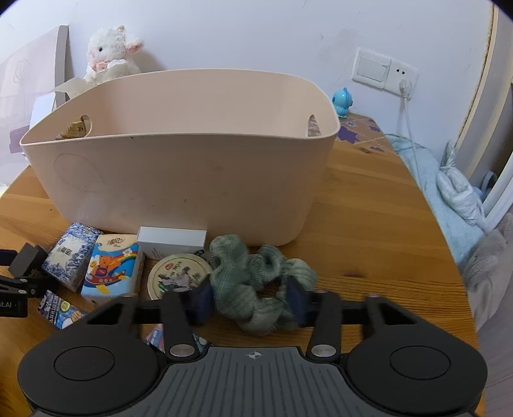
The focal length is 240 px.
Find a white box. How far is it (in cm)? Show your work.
Pixel: (171, 240)
Opposite edges: (170, 255), (172, 228)
Size in the image = √((172 − 170)² + (255 − 228)²) = 27 px
True size ≈ 2.2 cm
Depth = focal length × true size / size in the image = 240 × 2.2 / 27 = 19.6 cm
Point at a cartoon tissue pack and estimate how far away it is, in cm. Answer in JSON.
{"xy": [110, 266], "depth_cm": 16.9}
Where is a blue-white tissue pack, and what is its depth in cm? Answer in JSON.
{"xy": [72, 253], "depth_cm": 17.2}
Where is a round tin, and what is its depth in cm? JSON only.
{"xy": [179, 276], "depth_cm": 17.2}
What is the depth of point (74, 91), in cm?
31.7
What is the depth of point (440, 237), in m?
0.251
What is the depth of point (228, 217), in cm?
17.7
